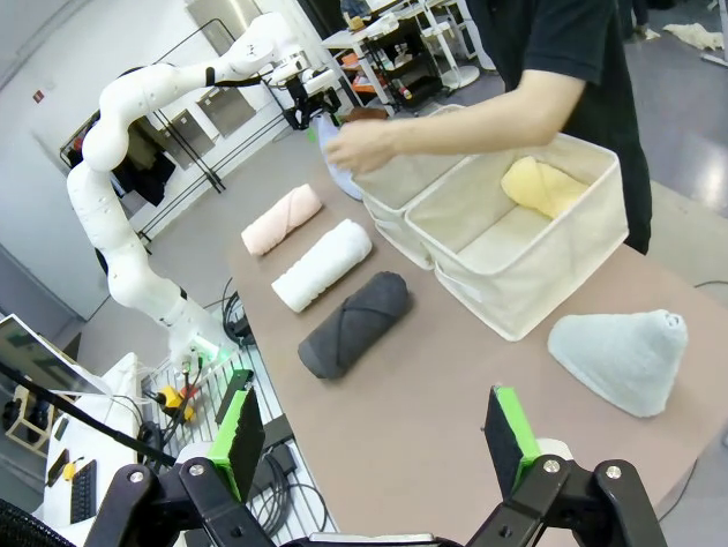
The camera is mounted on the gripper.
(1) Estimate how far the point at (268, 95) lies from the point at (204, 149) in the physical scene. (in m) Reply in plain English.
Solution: The straight-line distance between the point at (204, 149) and the point at (268, 95) is 0.900 m.
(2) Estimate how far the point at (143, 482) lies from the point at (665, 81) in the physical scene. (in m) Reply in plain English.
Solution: The straight-line distance between the point at (665, 81) and the point at (143, 482) is 3.148 m.
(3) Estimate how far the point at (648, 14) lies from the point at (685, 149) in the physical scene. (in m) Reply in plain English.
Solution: The straight-line distance between the point at (685, 149) and the point at (648, 14) is 2.094 m.
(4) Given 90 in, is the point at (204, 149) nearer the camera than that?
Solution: nope
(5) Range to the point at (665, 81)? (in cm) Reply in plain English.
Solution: From the viewpoint of this photo, the point at (665, 81) is 205.7 cm away.
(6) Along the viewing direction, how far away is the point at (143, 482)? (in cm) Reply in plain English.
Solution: The z-distance from the camera to the point at (143, 482) is 8.4 cm.
